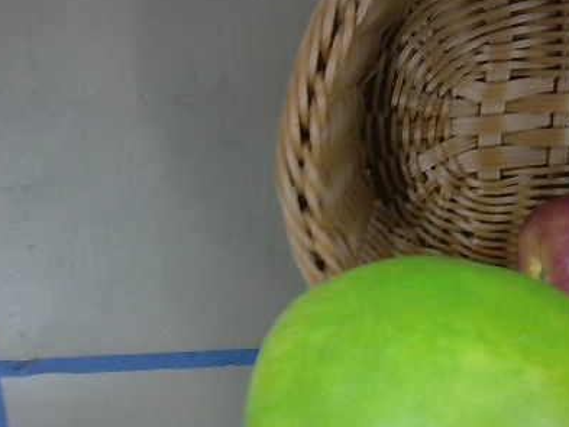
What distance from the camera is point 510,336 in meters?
0.113

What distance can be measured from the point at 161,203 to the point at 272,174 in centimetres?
5.4

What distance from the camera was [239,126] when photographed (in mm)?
313

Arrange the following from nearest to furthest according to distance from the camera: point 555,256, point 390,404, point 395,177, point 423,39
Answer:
point 390,404 < point 555,256 < point 423,39 < point 395,177

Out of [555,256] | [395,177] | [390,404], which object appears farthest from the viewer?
[395,177]

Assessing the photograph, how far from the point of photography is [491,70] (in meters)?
0.296

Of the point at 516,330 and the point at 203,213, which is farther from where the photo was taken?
the point at 203,213

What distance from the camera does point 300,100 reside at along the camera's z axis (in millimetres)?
241

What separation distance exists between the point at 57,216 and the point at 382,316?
0.243m

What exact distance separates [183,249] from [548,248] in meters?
0.170

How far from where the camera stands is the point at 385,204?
31.9 cm

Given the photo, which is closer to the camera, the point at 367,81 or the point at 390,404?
the point at 390,404

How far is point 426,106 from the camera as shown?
301 millimetres

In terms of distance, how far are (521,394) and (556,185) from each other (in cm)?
23.0

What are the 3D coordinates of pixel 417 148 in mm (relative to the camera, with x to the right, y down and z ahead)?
(62, -30, 309)

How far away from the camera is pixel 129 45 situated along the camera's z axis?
0.301 metres

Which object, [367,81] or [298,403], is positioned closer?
[298,403]

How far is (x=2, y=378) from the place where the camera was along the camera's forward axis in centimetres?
35.9

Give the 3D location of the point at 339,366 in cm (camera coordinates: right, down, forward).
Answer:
(1.0, 2.7, 11.7)

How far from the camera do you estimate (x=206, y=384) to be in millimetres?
360

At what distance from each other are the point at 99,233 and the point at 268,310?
0.090 m

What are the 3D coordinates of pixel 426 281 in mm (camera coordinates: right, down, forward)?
(26, 13, 123)

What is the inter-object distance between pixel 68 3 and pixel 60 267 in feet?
0.403
